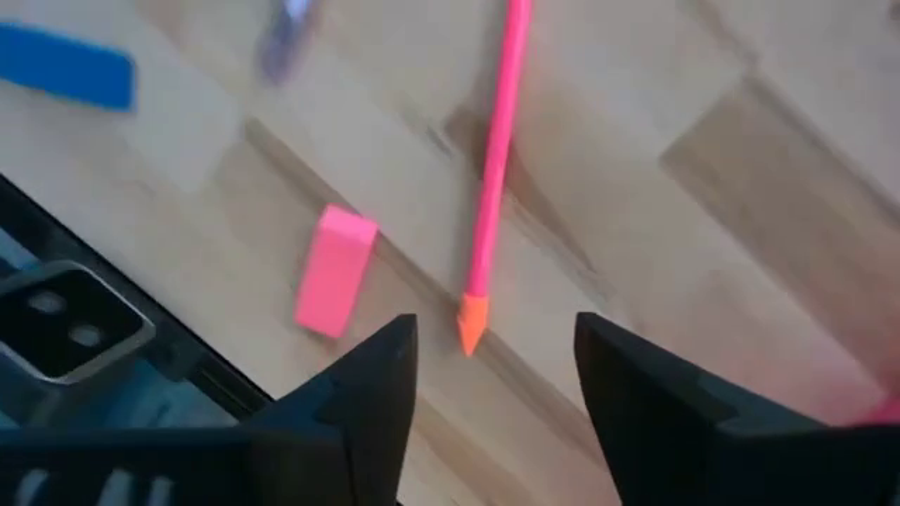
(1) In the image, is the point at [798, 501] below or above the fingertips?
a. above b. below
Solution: b
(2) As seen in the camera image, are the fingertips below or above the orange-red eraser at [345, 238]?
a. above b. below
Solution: b
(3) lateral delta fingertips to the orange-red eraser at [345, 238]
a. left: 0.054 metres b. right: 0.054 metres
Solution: a
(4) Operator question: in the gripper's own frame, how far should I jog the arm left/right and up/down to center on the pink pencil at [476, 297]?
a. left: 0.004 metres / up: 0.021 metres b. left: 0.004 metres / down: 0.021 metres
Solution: b
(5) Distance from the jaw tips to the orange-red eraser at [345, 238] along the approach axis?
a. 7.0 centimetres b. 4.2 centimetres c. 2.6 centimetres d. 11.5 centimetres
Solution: a
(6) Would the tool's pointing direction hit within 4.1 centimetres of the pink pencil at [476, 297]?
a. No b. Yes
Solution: b
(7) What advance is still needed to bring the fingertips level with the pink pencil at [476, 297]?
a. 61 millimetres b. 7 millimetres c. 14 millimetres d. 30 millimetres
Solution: a
